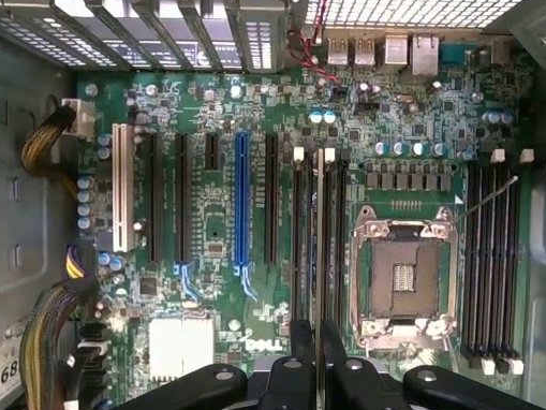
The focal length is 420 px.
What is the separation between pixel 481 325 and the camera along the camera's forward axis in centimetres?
29.7

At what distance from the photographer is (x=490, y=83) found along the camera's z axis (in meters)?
0.293

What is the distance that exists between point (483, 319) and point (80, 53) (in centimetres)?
32.1

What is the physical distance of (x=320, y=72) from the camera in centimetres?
27.3

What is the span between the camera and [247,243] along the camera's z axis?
29.5 centimetres

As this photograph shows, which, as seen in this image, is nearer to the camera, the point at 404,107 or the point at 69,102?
the point at 69,102

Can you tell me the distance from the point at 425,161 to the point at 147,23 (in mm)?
199

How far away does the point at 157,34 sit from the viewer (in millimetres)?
224

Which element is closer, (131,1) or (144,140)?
(131,1)

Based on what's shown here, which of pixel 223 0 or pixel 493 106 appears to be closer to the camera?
pixel 223 0

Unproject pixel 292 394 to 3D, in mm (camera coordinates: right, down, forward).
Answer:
(4, 42, 93)

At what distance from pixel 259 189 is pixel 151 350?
13.7cm

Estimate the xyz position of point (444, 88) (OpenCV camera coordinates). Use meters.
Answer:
(0.120, -0.082, 0.293)

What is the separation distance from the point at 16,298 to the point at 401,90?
0.907 ft

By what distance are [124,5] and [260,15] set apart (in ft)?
0.201

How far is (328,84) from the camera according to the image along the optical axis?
29.2 centimetres

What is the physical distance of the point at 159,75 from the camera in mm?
294

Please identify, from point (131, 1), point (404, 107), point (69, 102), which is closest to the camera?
point (131, 1)

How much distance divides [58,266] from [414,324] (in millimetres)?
250

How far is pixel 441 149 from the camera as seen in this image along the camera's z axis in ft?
0.943

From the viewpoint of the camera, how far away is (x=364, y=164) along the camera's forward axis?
29.6 cm

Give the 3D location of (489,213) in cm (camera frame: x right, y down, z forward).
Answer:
(15.4, 0.6, 29.6)

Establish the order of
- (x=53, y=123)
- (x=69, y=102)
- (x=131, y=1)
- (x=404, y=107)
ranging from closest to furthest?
1. (x=131, y=1)
2. (x=53, y=123)
3. (x=69, y=102)
4. (x=404, y=107)
